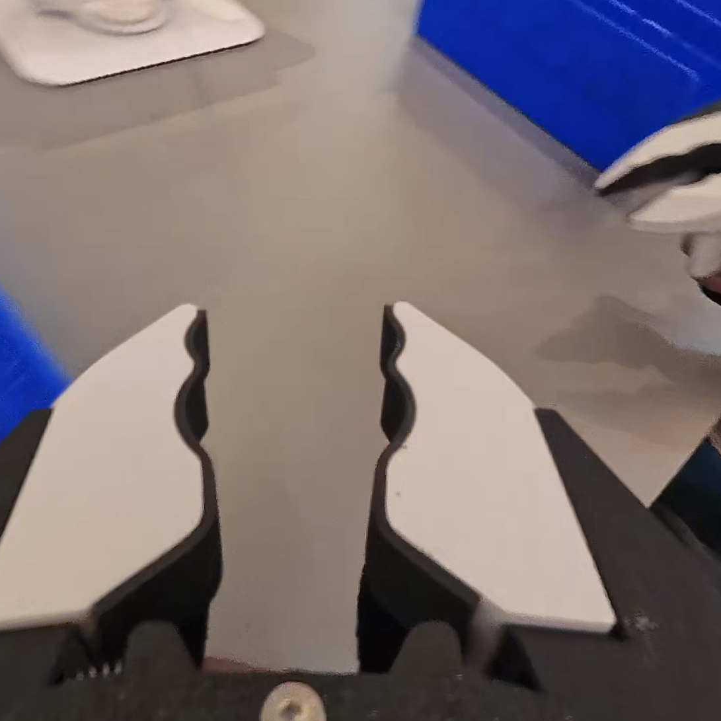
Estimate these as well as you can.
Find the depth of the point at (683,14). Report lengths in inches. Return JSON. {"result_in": 22.3}
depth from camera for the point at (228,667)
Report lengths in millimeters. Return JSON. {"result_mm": 221}
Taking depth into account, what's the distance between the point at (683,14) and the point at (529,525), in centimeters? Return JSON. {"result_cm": 68.0}
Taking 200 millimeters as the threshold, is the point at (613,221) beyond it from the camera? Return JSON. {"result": true}
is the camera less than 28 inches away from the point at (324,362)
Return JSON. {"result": true}
